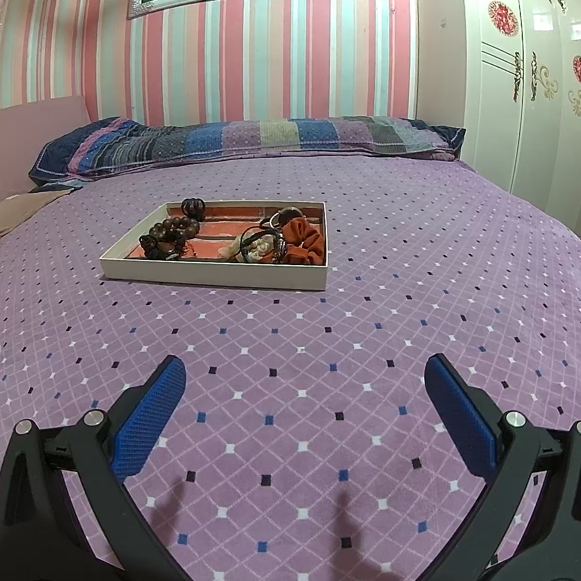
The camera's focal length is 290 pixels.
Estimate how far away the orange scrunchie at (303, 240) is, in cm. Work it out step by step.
True size ≈ 5.2 cm
Edge pixels: (285, 241), (323, 241)
Apparent size = 323 - 285 = 38 px
Distance from the camera = focal length × true size / apparent size = 290 × 5.2 / 38 = 39.7 cm
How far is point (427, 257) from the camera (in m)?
0.428
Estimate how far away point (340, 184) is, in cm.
75.6
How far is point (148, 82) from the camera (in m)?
1.395
